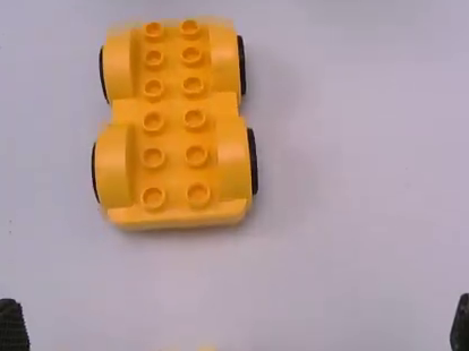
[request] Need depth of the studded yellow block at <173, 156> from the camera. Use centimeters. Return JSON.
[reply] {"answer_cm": 17.0}
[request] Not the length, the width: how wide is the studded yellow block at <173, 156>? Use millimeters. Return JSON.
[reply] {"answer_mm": 52}
